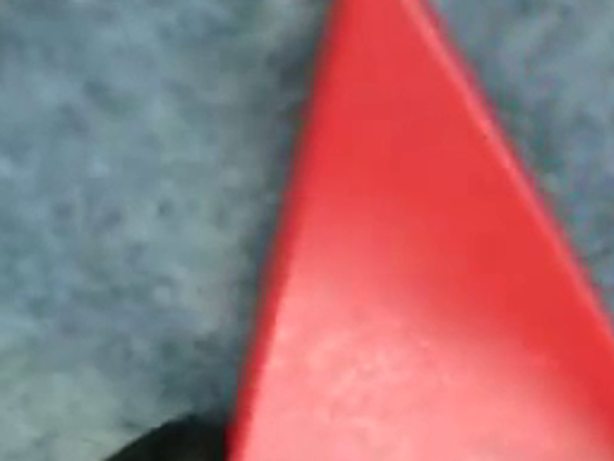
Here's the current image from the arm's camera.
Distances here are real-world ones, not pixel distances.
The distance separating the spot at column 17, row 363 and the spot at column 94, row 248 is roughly 1.7 cm.
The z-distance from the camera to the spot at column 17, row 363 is 12.0 cm.
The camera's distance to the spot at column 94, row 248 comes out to 11.2 cm.
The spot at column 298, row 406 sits 10.6 cm from the camera.
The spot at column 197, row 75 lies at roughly 10.3 cm from the camera.
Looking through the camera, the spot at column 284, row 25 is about 10.0 cm away.
